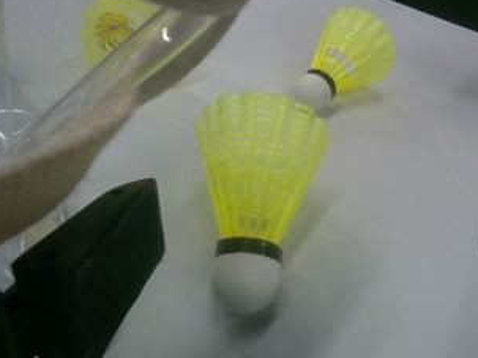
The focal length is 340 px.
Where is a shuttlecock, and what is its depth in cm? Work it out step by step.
Position in the image: (262, 133)
Endpoints: (258, 94), (278, 287)
Span in pixels = √((278 - 258)² + (287 - 94)²) = 194 px
True span ≈ 7.7 cm
Depth = focal length · true span / span in pixels = 340 · 7.7 / 194 = 13.5 cm
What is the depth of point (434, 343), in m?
0.142
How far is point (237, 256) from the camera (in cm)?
12.4
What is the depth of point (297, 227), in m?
0.172
